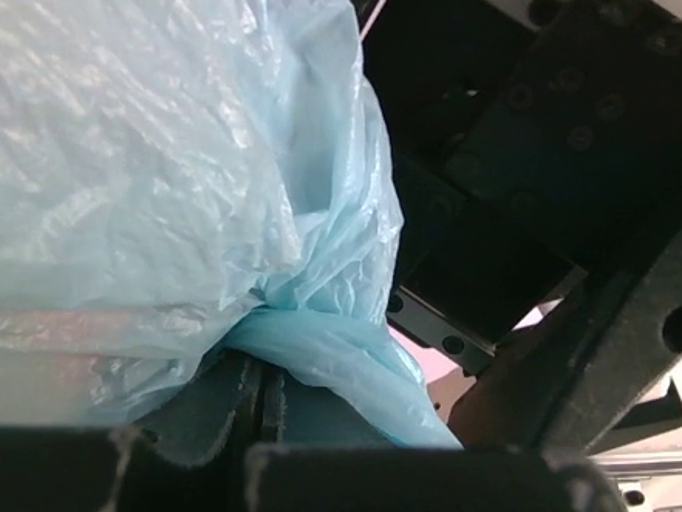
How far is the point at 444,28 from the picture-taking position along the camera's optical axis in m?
0.137

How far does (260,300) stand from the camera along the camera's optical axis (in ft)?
0.351

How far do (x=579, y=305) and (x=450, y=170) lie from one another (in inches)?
1.57

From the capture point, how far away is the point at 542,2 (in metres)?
0.126

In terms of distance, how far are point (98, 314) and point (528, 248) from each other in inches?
4.01

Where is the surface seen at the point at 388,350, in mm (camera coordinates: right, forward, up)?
(8, 107, -17)

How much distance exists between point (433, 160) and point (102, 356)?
0.294 ft

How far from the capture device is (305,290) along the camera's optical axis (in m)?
0.110

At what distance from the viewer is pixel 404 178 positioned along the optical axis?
5.67 inches

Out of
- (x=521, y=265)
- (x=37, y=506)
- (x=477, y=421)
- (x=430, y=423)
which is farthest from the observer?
(x=521, y=265)

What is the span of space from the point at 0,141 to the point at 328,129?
5.4 cm

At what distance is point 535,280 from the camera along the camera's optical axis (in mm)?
153

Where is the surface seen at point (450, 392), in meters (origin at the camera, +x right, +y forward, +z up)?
(0.087, 0.489, -0.108)

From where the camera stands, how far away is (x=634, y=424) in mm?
417

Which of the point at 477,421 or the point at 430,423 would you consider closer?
the point at 430,423

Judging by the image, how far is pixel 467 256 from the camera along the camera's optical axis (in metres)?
0.155

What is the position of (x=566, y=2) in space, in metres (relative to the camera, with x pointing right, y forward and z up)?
(0.043, 0.119, 0.049)

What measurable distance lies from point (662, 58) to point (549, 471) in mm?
110

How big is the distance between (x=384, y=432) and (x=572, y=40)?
0.084 m

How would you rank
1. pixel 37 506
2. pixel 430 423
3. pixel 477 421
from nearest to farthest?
1. pixel 37 506
2. pixel 430 423
3. pixel 477 421

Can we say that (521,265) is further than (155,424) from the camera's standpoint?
Yes

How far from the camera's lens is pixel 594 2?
118mm
